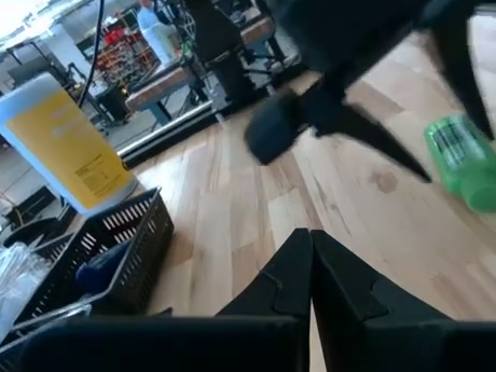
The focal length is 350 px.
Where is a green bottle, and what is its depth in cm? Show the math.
Location: (470, 164)
Endpoints: (443, 183), (491, 147)
Apparent size = √((491 − 443)² + (183 − 147)²) = 60 px
True size ≈ 4.0 cm
Depth = focal length × true size ÷ apparent size = 350 × 4.0 ÷ 60 = 23.3 cm
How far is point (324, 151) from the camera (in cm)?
39.4
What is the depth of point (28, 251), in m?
0.375
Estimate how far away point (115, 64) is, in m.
4.490
